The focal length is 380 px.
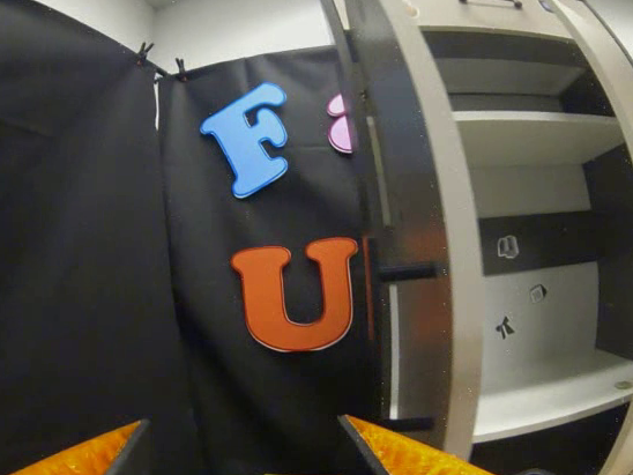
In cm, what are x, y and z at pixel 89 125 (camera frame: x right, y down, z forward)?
(-52.3, -31.9, 72.3)

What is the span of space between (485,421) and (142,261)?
83.3 centimetres

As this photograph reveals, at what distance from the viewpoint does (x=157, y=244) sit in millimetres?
912

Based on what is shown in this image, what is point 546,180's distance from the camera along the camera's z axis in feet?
2.109

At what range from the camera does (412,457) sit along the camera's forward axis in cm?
10.7

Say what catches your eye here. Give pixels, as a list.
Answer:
- handle (406, 271)

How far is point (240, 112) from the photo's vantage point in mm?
1036

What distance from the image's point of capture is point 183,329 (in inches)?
37.75

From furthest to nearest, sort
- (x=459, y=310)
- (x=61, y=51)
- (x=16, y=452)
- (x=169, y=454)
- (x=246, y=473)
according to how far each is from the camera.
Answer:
(x=246, y=473) > (x=169, y=454) > (x=61, y=51) > (x=16, y=452) > (x=459, y=310)

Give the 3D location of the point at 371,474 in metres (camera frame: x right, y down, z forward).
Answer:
(0.023, 0.089, 0.100)

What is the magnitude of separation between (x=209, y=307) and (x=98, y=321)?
0.335 metres

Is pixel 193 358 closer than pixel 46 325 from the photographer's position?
No

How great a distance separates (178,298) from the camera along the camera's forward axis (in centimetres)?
96.1

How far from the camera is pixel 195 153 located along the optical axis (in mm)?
1023

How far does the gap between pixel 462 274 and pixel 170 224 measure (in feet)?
3.133

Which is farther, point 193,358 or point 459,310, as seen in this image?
point 193,358

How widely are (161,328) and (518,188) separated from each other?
91.4cm

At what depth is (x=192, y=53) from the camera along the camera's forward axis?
5.019 feet
